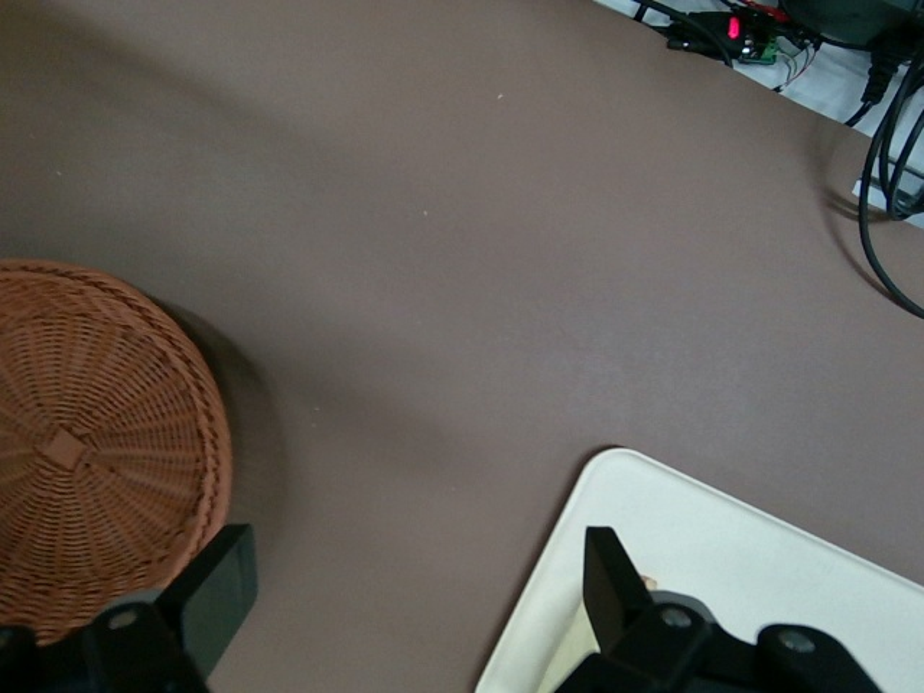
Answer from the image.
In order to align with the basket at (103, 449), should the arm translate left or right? Left
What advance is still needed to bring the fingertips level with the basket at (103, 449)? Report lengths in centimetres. 27.6 cm
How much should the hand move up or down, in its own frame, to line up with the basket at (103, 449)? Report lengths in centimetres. Down by 7.1 cm
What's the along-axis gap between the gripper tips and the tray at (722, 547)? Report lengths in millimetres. 278 mm
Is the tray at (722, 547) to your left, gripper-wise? No
